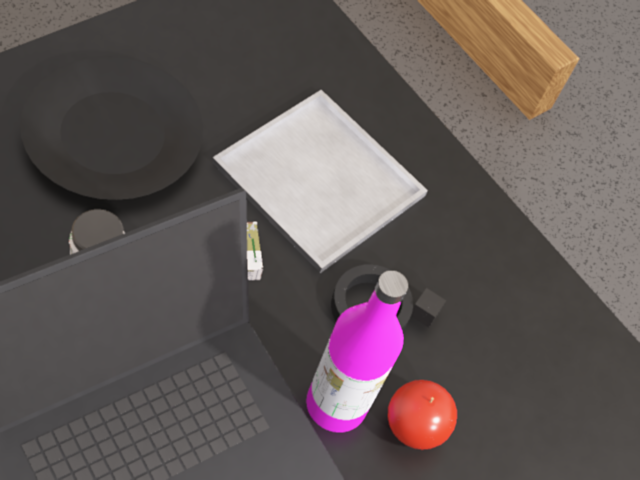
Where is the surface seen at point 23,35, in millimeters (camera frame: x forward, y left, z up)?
(2595, 723, 499)

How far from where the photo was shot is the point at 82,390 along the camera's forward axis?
124.3cm

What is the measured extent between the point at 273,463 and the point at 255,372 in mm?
117

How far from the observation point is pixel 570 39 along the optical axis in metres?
2.92

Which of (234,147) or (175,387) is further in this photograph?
(234,147)

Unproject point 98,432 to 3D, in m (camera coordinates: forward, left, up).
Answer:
(1.229, 0.256, -0.222)

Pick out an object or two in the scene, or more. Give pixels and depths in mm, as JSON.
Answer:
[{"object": "cube", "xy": [427, 307], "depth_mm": 1376}, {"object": "laptop", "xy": [148, 363], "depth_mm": 1281}]

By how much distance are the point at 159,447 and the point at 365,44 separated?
2.381 ft

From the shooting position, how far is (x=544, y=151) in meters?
2.69

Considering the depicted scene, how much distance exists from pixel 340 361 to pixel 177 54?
2.033 ft

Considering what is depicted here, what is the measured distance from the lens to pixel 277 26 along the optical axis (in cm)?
163.0

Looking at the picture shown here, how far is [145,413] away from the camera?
125.1cm

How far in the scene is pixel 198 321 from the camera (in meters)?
1.28

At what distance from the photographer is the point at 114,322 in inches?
47.27

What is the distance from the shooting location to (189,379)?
128.5 centimetres

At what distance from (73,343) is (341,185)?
1.545ft

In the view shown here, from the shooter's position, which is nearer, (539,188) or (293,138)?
(293,138)

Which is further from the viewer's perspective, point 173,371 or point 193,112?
point 193,112
